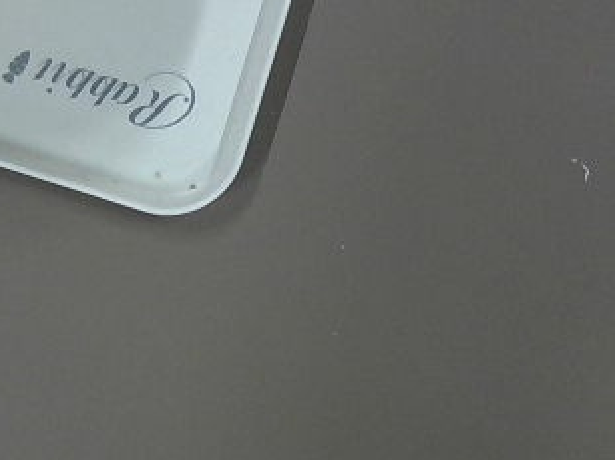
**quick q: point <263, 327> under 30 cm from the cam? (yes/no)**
no

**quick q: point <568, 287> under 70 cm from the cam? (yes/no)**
yes

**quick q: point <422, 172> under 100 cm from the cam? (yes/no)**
yes

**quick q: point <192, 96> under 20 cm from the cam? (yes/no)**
no

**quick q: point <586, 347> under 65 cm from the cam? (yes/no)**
yes

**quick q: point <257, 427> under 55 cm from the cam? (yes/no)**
yes

